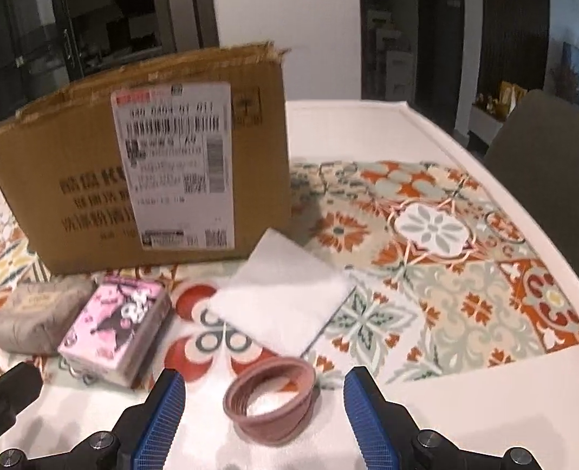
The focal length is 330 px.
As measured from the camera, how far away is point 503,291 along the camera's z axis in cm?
22.5

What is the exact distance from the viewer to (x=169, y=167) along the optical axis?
0.204 m

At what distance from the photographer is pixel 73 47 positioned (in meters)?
1.198

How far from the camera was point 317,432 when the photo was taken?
152 millimetres

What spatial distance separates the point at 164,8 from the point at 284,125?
5.316 feet

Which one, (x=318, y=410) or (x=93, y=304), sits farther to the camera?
(x=93, y=304)

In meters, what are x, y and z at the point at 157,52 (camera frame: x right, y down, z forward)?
(-1.240, -1.863, 2.781)

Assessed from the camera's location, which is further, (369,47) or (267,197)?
(369,47)

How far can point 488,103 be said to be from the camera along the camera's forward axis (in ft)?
6.258

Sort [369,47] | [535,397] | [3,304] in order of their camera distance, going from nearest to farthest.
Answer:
1. [535,397]
2. [3,304]
3. [369,47]

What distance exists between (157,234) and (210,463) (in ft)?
0.540

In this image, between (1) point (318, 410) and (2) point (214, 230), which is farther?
(2) point (214, 230)

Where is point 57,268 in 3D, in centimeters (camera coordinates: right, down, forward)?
(-21.0, 2.4, 25.0)

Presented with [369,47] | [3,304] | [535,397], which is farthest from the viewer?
[369,47]

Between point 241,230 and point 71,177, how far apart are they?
13.1cm

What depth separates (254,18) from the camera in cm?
116.0

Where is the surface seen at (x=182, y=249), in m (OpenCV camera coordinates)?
(-0.082, 0.010, 0.248)

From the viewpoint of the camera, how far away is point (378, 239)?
0.278 metres

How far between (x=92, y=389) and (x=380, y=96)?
3.601 m

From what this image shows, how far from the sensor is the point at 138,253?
247mm

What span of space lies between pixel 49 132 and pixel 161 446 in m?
0.205

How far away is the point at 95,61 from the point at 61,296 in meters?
3.848

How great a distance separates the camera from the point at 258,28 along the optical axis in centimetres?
119.3
